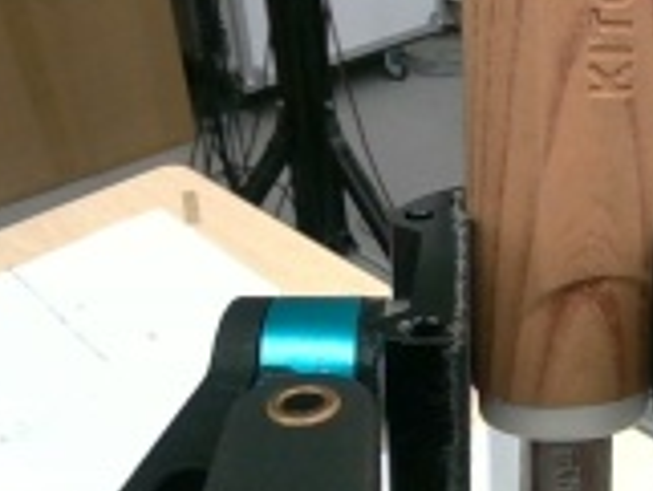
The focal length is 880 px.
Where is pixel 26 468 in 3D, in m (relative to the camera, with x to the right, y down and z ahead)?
(-0.175, 0.133, 0.563)

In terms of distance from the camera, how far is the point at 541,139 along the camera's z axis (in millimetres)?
89

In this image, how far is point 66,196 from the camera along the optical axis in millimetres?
2176

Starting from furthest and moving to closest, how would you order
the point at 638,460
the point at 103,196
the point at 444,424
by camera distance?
1. the point at 103,196
2. the point at 638,460
3. the point at 444,424

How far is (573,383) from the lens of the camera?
0.094m

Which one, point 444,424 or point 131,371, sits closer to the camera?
point 444,424

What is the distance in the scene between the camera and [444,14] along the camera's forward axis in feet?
9.129

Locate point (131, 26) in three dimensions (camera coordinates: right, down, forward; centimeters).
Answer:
(-44.6, -51.9, 217.2)

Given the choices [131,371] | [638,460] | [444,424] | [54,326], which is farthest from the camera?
[54,326]

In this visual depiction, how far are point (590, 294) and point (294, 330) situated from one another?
0.032 m

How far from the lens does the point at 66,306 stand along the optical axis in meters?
0.708

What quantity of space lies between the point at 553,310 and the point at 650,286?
12mm

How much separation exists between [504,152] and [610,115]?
12mm

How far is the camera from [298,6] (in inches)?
60.91

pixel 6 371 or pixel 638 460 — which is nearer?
pixel 638 460

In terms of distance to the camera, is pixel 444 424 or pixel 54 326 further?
pixel 54 326

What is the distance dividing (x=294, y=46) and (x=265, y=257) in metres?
0.904

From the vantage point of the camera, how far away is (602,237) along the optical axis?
0.090 m

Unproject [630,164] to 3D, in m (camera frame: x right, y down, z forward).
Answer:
(0.032, -0.009, 0.089)

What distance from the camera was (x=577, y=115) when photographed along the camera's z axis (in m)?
0.088

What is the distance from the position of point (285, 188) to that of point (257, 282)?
1335 mm

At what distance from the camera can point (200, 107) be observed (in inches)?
96.70

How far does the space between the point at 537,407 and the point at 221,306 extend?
0.596 m
